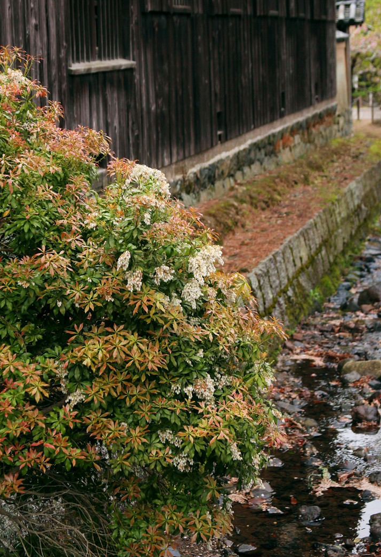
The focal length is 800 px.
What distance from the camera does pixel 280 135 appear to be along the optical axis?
50.1 feet

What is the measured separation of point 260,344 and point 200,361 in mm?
528

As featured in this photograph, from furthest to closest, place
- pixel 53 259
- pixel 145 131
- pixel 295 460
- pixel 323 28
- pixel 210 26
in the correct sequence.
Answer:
pixel 323 28 > pixel 210 26 > pixel 145 131 > pixel 295 460 > pixel 53 259

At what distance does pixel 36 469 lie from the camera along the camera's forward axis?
3689mm

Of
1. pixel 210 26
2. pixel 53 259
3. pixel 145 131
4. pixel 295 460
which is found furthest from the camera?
pixel 210 26

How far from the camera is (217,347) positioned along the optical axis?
3697 mm

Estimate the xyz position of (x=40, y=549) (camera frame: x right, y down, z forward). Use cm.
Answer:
(-69, 125, 375)

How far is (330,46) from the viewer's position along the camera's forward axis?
2058cm

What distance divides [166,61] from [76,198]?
239 inches

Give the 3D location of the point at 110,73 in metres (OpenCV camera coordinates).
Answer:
(-0.81, -2.07, 7.94)

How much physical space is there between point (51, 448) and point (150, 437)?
44 centimetres

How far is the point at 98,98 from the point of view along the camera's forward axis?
7.68m

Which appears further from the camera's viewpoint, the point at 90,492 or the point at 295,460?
the point at 295,460

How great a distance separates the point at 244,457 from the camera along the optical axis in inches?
147

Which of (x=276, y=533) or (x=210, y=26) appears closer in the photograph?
(x=276, y=533)

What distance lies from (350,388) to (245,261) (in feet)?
5.95

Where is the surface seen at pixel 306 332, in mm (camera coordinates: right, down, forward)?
(1511, 707, 10434)

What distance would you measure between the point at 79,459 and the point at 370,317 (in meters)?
8.25

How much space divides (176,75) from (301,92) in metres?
8.05

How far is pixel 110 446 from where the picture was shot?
3562 millimetres

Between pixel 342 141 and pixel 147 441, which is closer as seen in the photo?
pixel 147 441

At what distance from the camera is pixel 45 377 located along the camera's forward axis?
344cm

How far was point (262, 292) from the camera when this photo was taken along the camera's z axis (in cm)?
898
